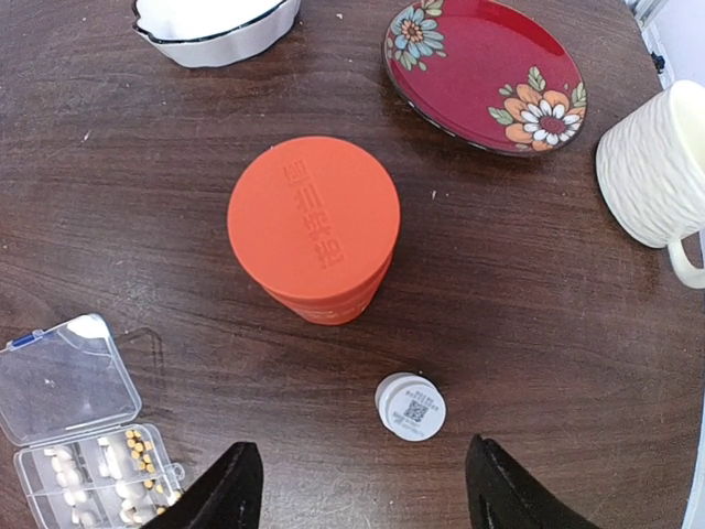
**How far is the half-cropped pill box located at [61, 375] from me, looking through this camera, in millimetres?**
It's about 168 millimetres away.

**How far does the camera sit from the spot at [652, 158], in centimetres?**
Around 17.3 centimetres.

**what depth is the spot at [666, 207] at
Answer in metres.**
Approximately 0.178 metres.

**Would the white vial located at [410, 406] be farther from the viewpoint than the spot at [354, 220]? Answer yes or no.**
yes

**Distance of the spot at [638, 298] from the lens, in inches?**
8.4 inches or so.

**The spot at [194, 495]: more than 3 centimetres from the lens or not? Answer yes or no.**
yes

